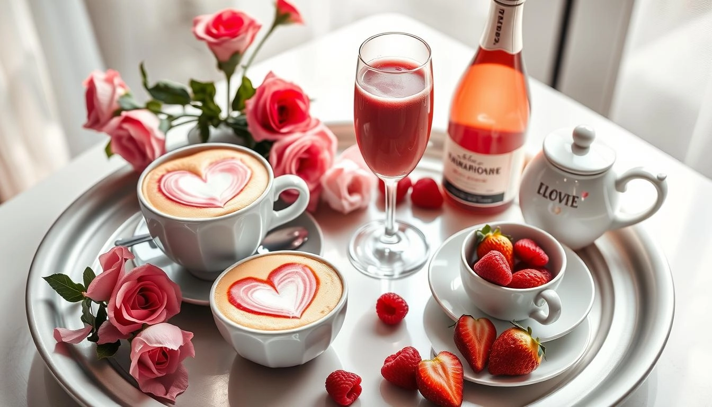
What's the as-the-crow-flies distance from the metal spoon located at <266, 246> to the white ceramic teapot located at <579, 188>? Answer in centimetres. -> 24.1 centimetres
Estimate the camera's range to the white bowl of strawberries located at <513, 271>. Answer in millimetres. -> 734 millimetres
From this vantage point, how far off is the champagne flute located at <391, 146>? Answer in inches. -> 29.9 inches
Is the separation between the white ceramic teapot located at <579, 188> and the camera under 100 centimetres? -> yes
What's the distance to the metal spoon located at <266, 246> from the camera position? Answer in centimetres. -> 79.6 centimetres
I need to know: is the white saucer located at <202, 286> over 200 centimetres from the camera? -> no
